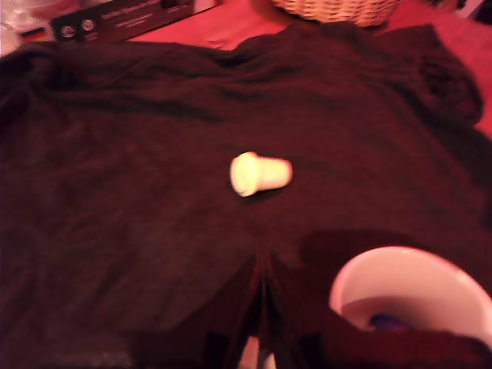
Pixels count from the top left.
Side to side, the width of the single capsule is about 3 cm.
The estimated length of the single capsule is 6 cm.
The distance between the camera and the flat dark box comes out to 44 cm.
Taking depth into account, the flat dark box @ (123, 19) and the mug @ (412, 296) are 44 cm apart.
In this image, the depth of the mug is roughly 20 cm.
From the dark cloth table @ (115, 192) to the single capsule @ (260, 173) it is 12 cm.
